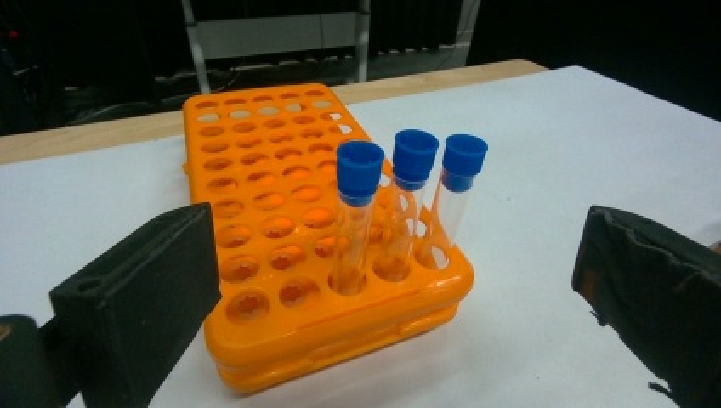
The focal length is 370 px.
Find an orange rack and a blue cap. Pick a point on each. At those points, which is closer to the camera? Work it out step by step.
Orange rack: pixel (286, 327), depth: about 15.0 cm
Blue cap: pixel (359, 153), depth: about 12.7 cm
Comparison: 12.7 < 15.0
Answer: blue cap
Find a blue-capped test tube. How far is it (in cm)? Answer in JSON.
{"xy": [465, 153], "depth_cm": 14.0}
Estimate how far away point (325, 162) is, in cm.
24.4
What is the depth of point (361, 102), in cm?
42.4
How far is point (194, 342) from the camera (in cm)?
19.3
